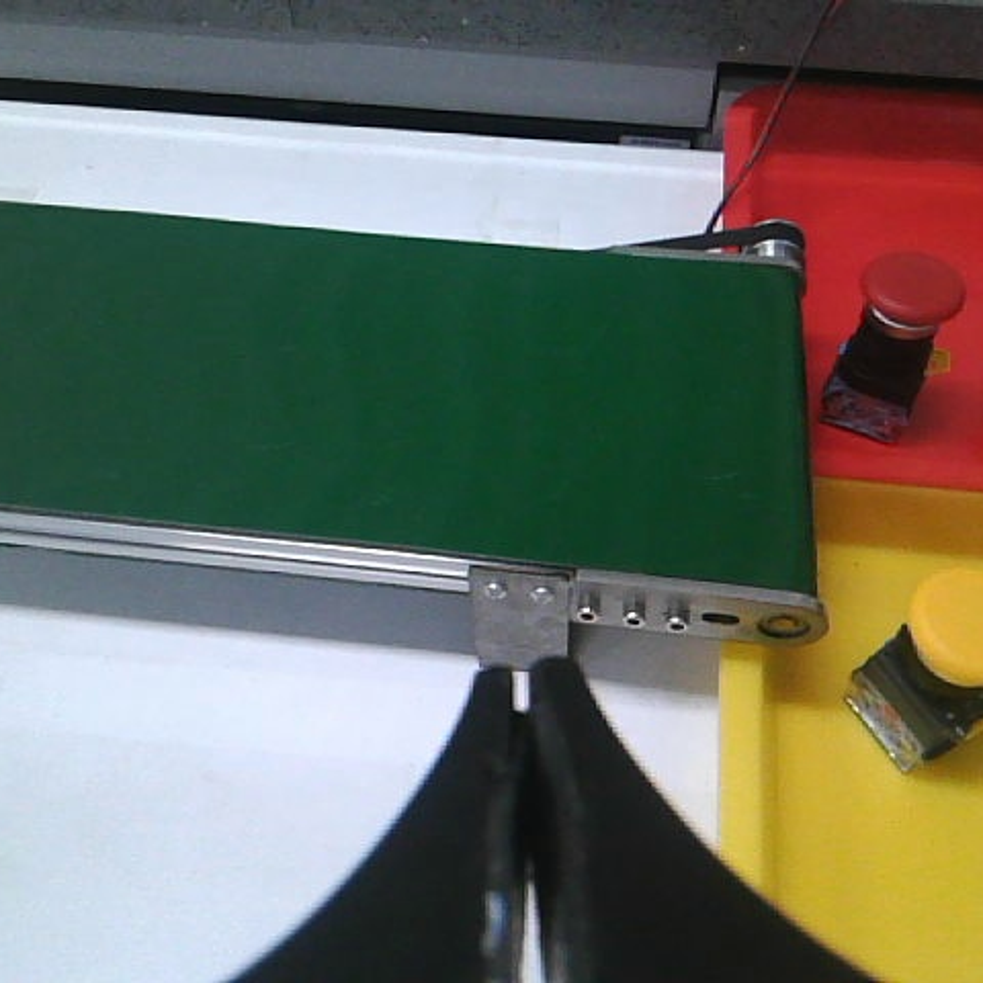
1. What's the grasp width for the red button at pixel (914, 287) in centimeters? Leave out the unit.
3.6
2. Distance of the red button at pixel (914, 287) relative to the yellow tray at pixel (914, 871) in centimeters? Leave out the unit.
20.5
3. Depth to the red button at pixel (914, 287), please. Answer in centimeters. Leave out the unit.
37.7
